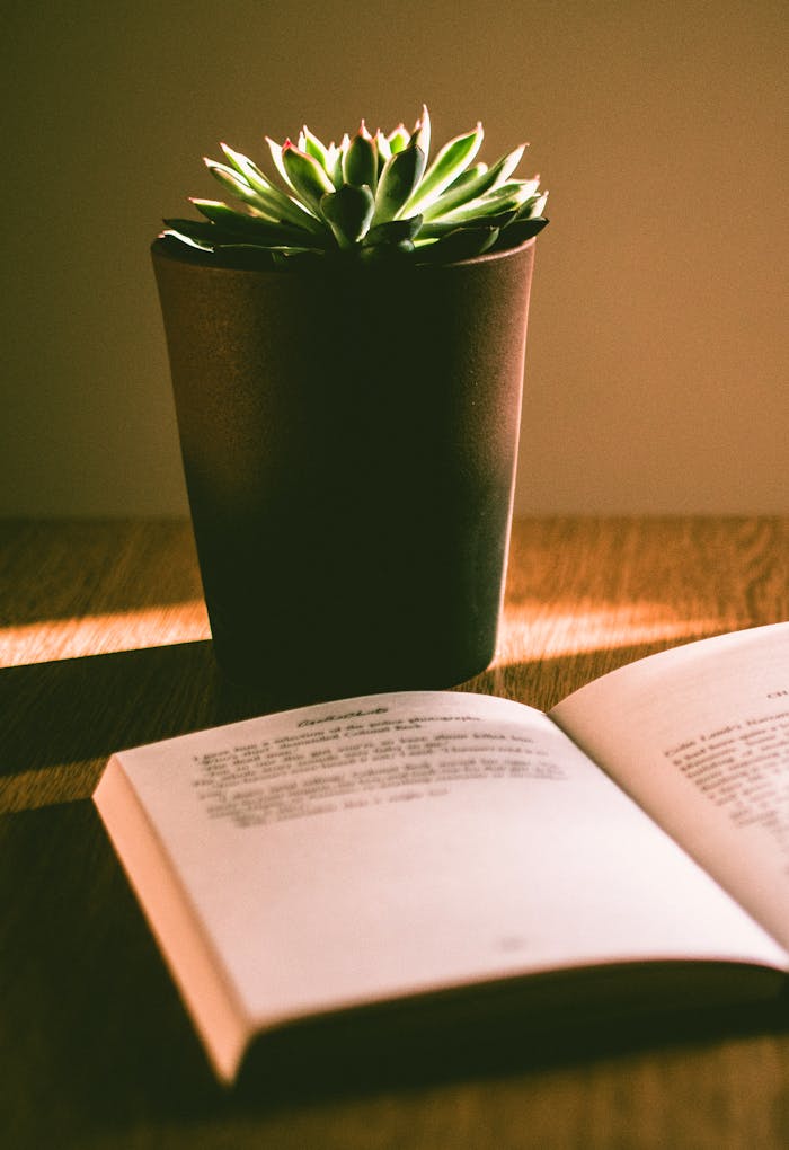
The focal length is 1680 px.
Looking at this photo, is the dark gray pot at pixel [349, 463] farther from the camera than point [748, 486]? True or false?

false

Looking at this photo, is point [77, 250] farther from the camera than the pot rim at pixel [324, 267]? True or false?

true

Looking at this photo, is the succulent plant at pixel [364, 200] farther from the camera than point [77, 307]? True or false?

false

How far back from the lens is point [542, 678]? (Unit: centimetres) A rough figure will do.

Close to 54 cm.

